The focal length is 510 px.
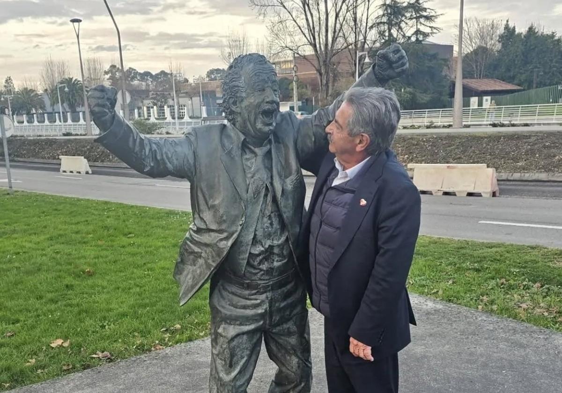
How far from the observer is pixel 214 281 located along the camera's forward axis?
250 centimetres

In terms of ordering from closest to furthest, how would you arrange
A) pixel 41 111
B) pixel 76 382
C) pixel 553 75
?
pixel 76 382
pixel 553 75
pixel 41 111

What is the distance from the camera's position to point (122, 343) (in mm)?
4586

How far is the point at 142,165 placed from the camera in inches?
86.3

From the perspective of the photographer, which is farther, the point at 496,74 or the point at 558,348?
the point at 496,74

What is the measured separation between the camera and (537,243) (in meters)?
7.50

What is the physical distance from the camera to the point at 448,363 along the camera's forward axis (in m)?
4.05

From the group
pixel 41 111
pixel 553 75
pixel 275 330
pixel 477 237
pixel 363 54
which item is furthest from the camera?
pixel 41 111

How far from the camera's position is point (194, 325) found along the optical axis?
195 inches

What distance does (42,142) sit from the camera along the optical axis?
3164 cm

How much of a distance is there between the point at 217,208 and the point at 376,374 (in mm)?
1055

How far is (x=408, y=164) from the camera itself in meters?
15.4

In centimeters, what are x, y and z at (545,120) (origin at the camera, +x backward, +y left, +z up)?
(-2212, -1157, 335)

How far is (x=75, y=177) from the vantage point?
64.6ft

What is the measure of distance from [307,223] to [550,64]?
4233cm

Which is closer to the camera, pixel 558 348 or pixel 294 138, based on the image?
pixel 294 138

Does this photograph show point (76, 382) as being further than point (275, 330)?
Yes

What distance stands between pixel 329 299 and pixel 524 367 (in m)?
2.49

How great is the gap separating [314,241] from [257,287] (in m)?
0.35

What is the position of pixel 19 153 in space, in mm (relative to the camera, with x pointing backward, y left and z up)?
(-30906, 15938, 2616)

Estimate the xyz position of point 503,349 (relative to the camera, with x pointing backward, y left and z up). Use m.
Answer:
(-4.24, -1.87, -1.28)

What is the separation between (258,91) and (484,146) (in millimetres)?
15668

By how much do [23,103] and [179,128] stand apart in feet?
153
